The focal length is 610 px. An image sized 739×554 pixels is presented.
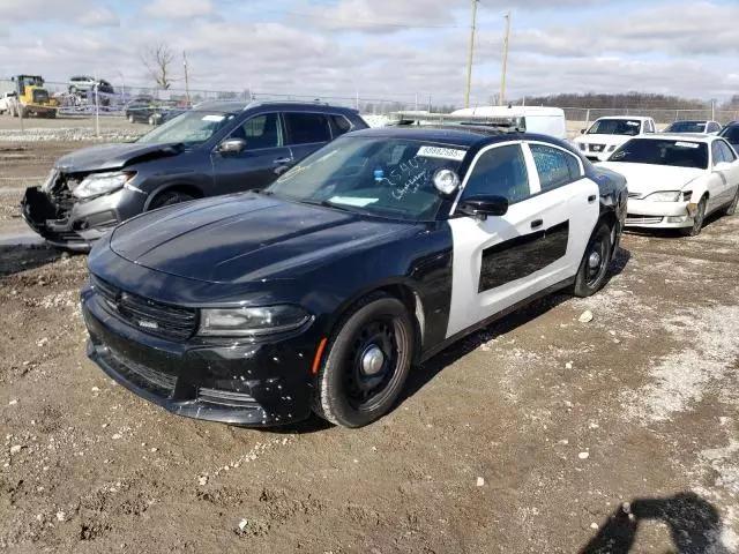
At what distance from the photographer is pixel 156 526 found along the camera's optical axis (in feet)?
8.84

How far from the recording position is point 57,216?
661 cm

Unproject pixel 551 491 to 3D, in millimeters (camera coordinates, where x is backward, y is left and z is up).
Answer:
(-3055, -904, -1065)

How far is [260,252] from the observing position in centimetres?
326

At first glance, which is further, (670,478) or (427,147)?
(427,147)

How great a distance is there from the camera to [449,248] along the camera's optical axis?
3.78 meters

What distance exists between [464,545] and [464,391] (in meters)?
1.44

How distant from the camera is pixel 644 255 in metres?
8.13

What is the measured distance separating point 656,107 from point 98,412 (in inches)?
2117

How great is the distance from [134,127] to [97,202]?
24315mm

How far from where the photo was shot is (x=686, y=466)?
3293 mm

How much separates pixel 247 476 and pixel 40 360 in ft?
6.71

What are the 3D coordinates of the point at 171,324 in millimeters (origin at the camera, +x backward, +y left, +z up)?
(-3002, 968, -234)

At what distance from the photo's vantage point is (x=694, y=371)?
454 cm

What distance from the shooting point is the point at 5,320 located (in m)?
4.87

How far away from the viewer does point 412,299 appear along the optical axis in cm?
361

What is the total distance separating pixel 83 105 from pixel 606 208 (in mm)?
36476

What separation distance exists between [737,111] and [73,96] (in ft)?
149

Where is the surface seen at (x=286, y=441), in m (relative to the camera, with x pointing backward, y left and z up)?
(-3.37, 0.45, -0.90)

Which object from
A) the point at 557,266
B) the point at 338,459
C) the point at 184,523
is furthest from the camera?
the point at 557,266

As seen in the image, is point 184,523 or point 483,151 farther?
point 483,151

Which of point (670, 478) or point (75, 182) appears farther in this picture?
point (75, 182)

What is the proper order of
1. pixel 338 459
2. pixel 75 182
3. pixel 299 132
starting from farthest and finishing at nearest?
pixel 299 132 → pixel 75 182 → pixel 338 459
